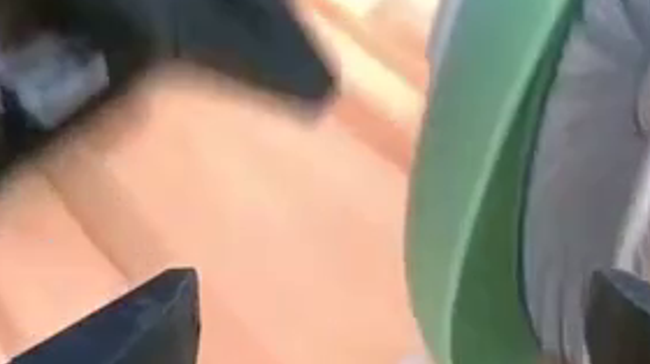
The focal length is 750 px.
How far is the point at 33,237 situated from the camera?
43.2 cm

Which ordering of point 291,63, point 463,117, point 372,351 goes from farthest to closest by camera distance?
point 372,351 → point 291,63 → point 463,117

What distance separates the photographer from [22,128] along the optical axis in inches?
17.85

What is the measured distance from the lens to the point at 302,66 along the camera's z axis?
0.163m

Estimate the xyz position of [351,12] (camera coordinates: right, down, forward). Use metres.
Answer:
(0.017, -0.107, 0.477)

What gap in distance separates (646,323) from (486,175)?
4.7 centimetres

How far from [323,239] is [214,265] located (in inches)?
2.29

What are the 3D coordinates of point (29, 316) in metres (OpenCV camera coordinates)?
(-0.155, 0.071, 0.402)

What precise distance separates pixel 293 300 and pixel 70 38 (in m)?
0.220

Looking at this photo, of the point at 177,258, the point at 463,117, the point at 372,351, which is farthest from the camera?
the point at 177,258

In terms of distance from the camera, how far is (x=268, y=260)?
0.387 metres

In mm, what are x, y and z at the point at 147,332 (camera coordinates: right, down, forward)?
(-19, 16, 84)

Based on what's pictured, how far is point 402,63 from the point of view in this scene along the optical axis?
0.442 metres

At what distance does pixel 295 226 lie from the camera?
0.395m

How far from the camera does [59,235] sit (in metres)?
0.429

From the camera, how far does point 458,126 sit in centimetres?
13.3

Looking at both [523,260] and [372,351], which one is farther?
[372,351]

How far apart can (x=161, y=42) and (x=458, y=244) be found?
0.076 m

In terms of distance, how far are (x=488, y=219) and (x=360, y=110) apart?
282 millimetres

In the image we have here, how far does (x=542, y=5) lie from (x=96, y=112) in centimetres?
39.1

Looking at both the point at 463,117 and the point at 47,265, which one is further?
the point at 47,265

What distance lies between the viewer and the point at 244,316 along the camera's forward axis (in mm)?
372

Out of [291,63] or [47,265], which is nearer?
[291,63]
